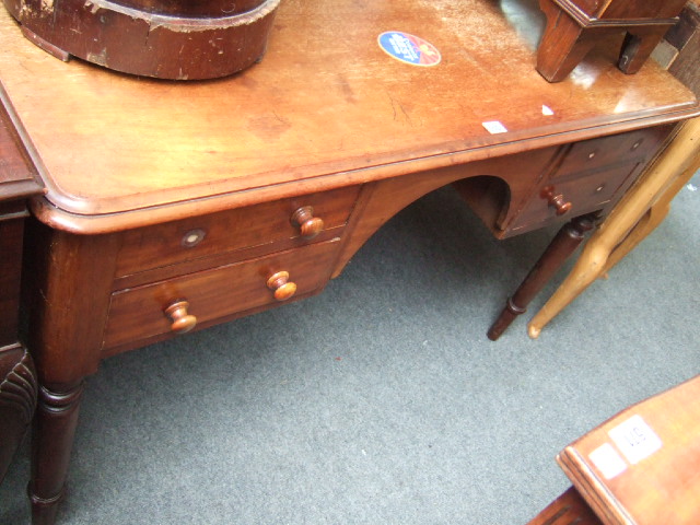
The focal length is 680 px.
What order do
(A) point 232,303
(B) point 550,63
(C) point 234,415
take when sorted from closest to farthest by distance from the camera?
(A) point 232,303 < (B) point 550,63 < (C) point 234,415

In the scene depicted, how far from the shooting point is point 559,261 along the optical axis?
1592mm

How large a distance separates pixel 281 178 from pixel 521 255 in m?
1.43

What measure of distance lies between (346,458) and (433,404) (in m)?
0.28

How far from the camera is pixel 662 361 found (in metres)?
1.93

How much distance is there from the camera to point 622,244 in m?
1.91

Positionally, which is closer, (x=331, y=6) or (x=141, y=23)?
(x=141, y=23)

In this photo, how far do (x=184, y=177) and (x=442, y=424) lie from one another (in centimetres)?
103

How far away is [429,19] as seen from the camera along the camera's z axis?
1.22 metres

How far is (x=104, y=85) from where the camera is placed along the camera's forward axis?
810 millimetres

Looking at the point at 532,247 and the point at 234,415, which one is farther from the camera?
the point at 532,247

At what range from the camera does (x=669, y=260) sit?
89.9 inches

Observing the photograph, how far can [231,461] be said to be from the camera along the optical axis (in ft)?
4.45

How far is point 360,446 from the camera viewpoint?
1467mm

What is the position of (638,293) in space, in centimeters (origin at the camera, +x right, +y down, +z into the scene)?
(90, 10, 212)

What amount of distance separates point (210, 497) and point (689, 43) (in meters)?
1.36

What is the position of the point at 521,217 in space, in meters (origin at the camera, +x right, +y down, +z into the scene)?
(0.33, -0.09, 1.32)

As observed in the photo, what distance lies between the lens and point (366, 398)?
1.55m

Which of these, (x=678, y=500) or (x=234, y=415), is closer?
(x=678, y=500)

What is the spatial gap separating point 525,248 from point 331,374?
34.0 inches

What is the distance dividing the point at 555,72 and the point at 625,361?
1016 mm

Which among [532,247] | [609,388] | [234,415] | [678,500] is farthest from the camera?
[532,247]

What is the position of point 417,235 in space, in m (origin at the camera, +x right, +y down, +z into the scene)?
(0.20, -0.08, 2.01)
